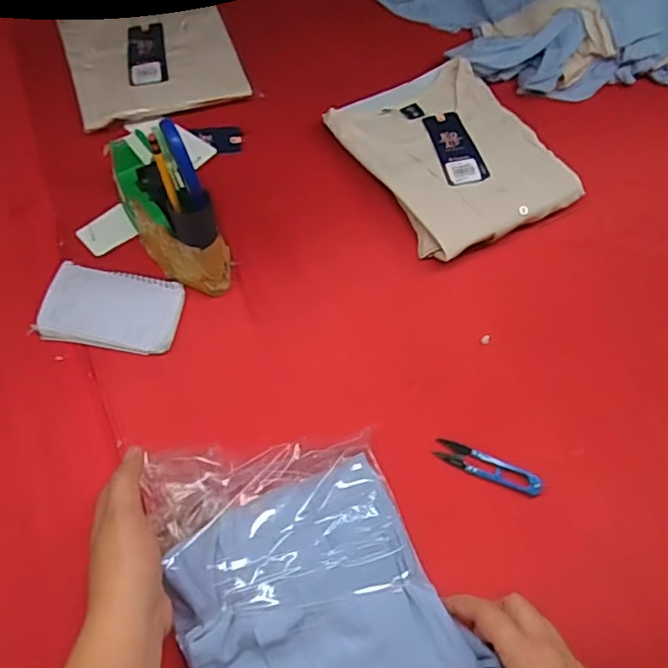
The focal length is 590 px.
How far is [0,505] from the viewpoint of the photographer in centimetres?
52.7

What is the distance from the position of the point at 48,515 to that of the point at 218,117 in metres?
0.50

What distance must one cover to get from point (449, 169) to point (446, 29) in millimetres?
307

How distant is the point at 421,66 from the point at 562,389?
18.33 inches

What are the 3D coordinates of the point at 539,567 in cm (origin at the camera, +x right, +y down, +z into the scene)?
(19.3, 21.9, 55.6)

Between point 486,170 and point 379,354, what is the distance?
0.840ft

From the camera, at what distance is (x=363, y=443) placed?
55.2 centimetres

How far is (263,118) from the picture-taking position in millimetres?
752

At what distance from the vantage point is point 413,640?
47.0 cm

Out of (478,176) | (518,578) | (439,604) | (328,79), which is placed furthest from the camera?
(328,79)

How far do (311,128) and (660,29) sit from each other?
0.50 metres

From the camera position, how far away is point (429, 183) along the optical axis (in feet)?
2.25

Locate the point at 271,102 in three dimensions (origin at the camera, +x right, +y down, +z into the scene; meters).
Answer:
(-0.080, -0.297, 0.760)

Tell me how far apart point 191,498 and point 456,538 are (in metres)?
0.26

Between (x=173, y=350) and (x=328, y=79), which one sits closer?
(x=173, y=350)

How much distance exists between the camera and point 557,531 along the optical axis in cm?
55.5

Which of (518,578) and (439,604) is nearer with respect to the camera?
(439,604)

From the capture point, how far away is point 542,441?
0.59 meters

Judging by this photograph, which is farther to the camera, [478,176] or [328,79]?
[328,79]

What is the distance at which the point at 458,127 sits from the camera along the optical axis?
2.403 feet

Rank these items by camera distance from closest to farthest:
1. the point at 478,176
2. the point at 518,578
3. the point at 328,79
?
the point at 518,578, the point at 478,176, the point at 328,79

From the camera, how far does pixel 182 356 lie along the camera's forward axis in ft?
2.02

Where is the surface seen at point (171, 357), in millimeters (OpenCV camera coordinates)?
(-167, 24, 609)
